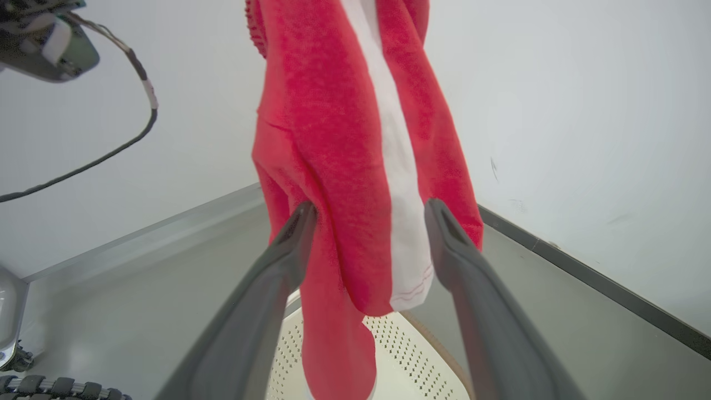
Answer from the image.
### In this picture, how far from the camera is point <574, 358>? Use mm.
It's about 472 mm away.

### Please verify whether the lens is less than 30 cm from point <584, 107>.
nope

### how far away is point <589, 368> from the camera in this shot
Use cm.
Point <589, 368> sits about 45.9 cm away.

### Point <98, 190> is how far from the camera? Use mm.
Maybe 556 mm.

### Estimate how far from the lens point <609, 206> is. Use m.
Point <609, 206> sits about 0.495 m away.

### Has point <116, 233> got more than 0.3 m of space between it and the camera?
yep

